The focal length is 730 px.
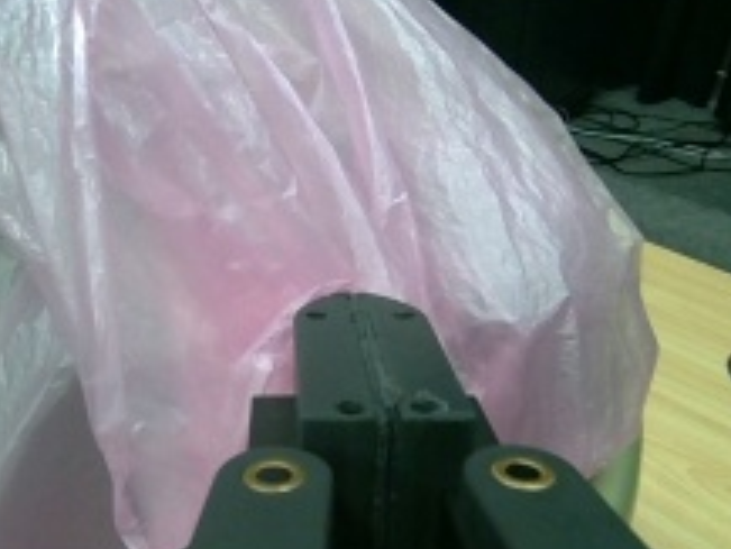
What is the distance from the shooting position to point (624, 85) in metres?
2.304

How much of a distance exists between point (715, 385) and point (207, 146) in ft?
1.302

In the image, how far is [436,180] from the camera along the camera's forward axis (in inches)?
5.89

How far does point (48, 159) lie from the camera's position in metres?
0.130

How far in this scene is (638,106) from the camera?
87.40 inches

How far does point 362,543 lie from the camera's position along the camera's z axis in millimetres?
78

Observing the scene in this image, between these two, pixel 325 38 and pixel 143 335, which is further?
pixel 325 38

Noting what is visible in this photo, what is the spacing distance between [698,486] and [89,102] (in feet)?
1.202

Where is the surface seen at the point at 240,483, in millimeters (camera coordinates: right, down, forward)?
(-12, 19, 67)

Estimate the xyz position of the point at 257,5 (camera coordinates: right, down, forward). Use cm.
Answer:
(-2.4, -6.0, 16.4)

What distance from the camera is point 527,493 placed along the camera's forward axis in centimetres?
6.8

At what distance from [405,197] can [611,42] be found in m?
2.197

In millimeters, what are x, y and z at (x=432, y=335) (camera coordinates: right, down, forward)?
(9, 8, 98)

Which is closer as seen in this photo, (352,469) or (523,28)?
(352,469)

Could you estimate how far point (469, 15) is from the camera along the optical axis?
5.516ft

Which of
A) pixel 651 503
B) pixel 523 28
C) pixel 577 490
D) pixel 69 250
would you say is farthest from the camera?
pixel 523 28

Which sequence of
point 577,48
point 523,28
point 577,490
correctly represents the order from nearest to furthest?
point 577,490, point 523,28, point 577,48

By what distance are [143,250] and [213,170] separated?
0.021 meters

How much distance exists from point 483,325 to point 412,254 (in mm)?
20

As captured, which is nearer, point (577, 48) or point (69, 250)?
point (69, 250)

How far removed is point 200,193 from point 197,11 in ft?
0.147

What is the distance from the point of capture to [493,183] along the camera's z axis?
151 mm

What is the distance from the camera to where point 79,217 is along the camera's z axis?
127 millimetres
